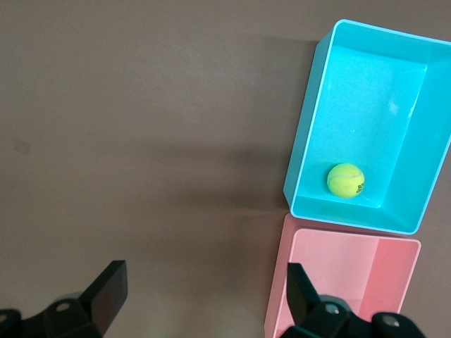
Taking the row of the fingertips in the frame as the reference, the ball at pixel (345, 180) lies above it.
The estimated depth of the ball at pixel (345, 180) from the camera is 504 millimeters.
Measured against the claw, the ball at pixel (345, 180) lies right.
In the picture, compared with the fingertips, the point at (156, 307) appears lower.
